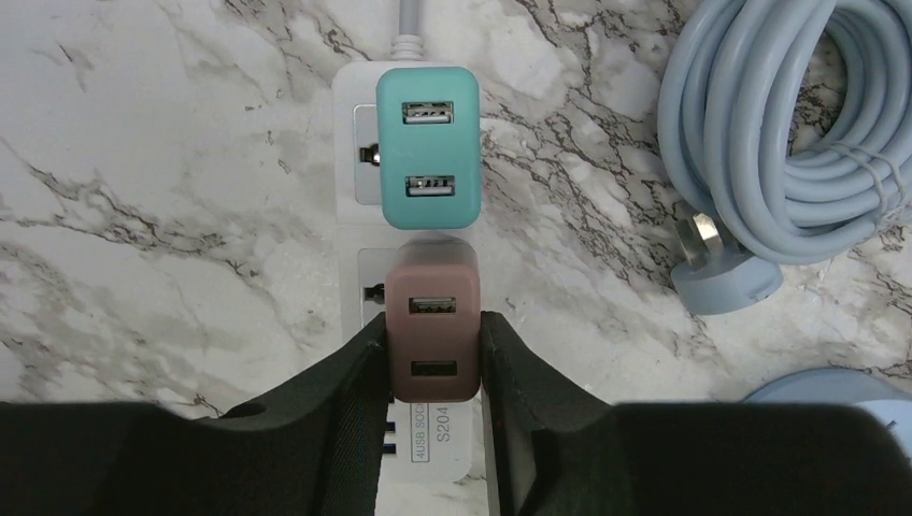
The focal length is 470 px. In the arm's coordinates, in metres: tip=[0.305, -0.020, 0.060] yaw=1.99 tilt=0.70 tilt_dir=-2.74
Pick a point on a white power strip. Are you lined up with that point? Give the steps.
White power strip: at (428, 427)
Going straight down, the gripper lands at: (437, 321)
Offset right in the picture ≈ -0.005 m
Offset up in the picture ≈ -0.050 m
Picture right, in the arm's axes = (cos(yaw), sin(yaw)) = (cos(1.99), sin(1.99)) = (-0.407, 0.913)
Picture up, in the arm's axes = (-sin(yaw), cos(yaw)) = (-0.913, -0.407)
Move = offset right × picture right + offset up × picture up = -0.005 × (-0.407, 0.913) + (-0.050) × (-0.913, -0.407) = (0.048, 0.016) m
Target = tip + move = (0.305, -0.020) + (0.048, 0.016) = (0.353, -0.004) m
Length of the move = √(0.048² + 0.016²) = 0.051 m
Lined up (within 0.02 m)? 0.051 ≥ 0.02, so no
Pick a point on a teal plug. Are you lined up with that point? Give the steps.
Teal plug: at (428, 115)
Going straight down, the gripper lands at: (437, 321)
Offset right in the picture ≈ 0.000 m
Offset up in the picture ≈ 0.060 m
Picture right, in the arm's axes = (cos(yaw), sin(yaw)) = (cos(1.99), sin(1.99)) = (-0.407, 0.913)
Picture up, in the arm's axes = (-sin(yaw), cos(yaw)) = (-0.913, -0.407)
Move = offset right × picture right + offset up × picture up = 0.000 × (-0.407, 0.913) + 0.060 × (-0.913, -0.407) = (-0.055, -0.024) m
Target = tip + move = (0.305, -0.020) + (-0.055, -0.024) = (0.250, -0.044) m
Length of the move = √((-0.055)² + (-0.024)²) = 0.060 m
Lined up (within 0.02 m)? 0.060 ≥ 0.02, so no
